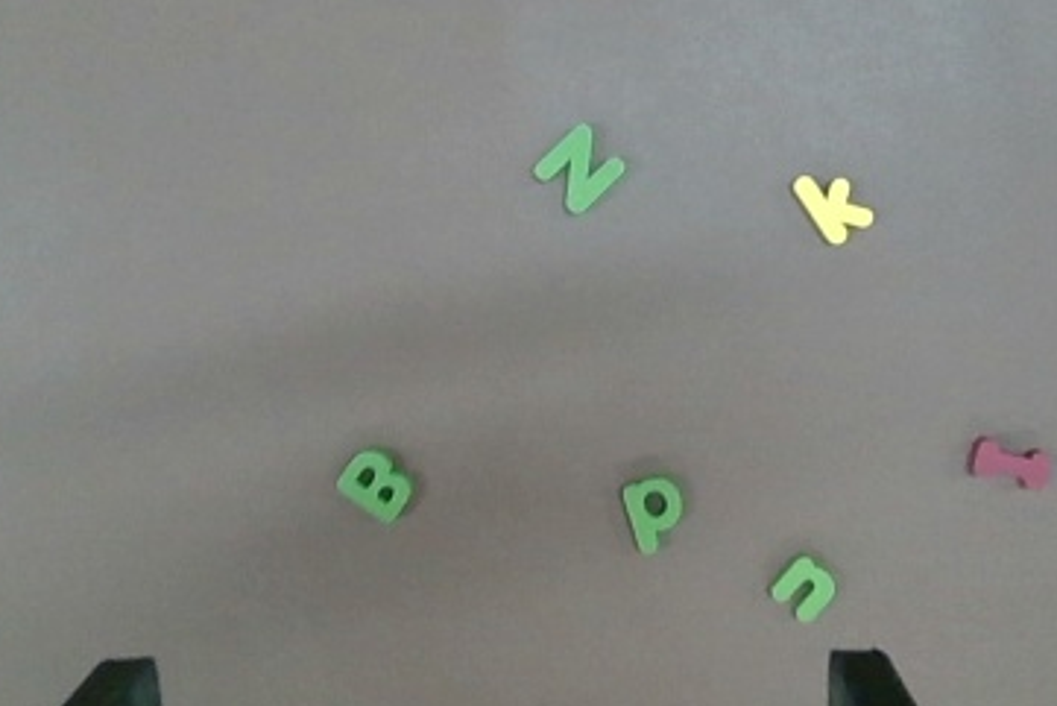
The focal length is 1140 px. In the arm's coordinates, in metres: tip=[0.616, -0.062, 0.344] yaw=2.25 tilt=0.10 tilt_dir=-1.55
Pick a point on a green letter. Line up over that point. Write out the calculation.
Green letter: pixel (373, 481)
Spot straight below the gripper: (600, 348)
Offset right in the image ≈ -0.104 m
Offset up in the image ≈ -0.061 m
Image right, in the arm's axes = (cos(yaw), sin(yaw)) = (cos(2.25), sin(2.25)) = (-0.628, 0.778)
Image up, in the arm's axes = (-sin(yaw), cos(yaw)) = (-0.778, -0.628)
Move = offset right × image right + offset up × image up = -0.104 × (-0.628, 0.778) + (-0.061) × (-0.778, -0.628) = (0.113, -0.043) m
Target = tip + move = (0.616, -0.062) + (0.113, -0.043) = (0.729, -0.105) m
Distance to move = √(0.113² + (-0.043)²) = 0.121 m
Lined up before the move (within 0.02 m)? 0.121 ≥ 0.02, so no
